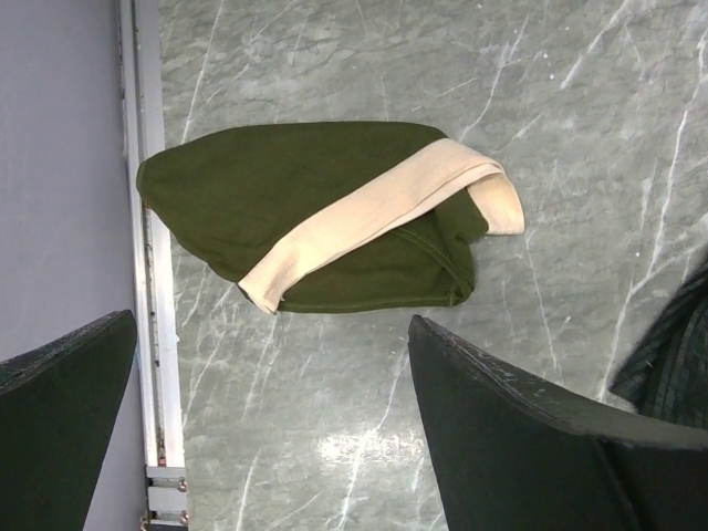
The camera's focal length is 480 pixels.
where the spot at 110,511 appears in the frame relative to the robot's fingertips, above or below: below
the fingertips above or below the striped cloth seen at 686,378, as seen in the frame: above
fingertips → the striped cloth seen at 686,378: 306 mm
